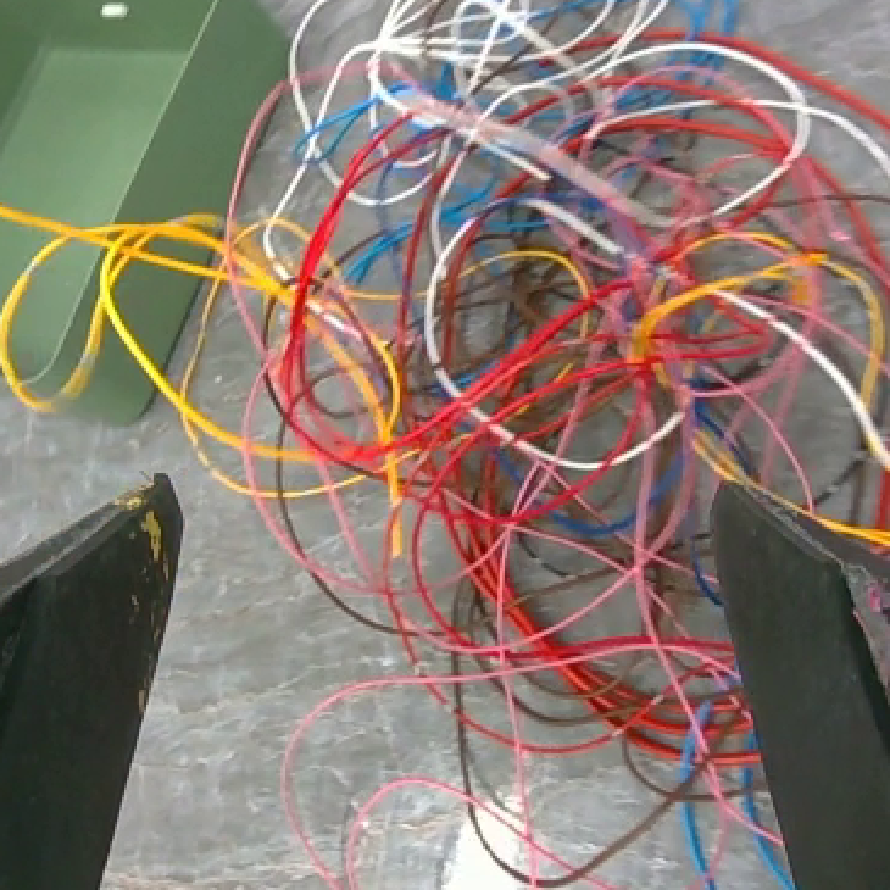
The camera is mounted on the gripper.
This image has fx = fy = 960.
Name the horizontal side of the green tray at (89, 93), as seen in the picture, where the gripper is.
Right.
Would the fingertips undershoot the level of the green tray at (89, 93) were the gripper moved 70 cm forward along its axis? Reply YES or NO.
NO.
